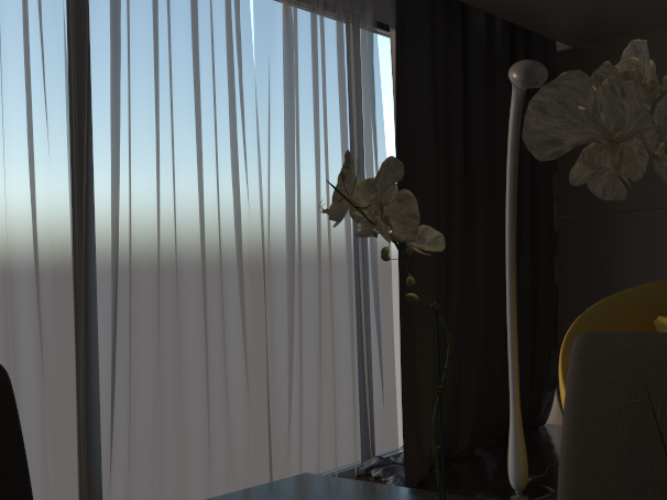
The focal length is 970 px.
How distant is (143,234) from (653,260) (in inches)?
132

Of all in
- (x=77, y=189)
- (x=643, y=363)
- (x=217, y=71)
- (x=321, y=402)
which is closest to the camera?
(x=643, y=363)

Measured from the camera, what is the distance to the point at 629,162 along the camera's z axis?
18.4 inches

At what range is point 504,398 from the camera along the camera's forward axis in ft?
19.2

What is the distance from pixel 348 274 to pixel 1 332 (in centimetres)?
206

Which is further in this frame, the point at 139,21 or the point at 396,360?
the point at 396,360

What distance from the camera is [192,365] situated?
4131 millimetres

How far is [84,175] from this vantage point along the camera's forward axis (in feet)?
12.1

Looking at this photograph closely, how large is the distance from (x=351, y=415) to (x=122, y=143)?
1950 millimetres

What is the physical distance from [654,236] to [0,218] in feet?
13.1

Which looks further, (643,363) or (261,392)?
(261,392)

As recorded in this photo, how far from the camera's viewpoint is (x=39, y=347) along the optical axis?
3449mm

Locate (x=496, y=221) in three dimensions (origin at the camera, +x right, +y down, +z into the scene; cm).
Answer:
(98, -17, 576)

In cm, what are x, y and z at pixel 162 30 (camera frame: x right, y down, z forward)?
(-72, -92, 407)

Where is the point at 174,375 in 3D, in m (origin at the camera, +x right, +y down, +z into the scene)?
(-0.66, 0.52, 4.02)

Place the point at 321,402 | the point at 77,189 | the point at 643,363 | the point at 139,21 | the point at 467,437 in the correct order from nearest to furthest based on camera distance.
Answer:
the point at 643,363 → the point at 77,189 → the point at 139,21 → the point at 321,402 → the point at 467,437

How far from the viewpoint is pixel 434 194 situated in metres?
5.02

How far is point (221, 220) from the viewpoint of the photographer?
14.3 ft

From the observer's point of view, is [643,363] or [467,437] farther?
[467,437]

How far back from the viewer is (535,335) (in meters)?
6.19

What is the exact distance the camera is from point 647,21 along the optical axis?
5.69 metres

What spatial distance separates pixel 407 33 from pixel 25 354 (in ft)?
8.64

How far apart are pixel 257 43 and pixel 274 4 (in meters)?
0.27
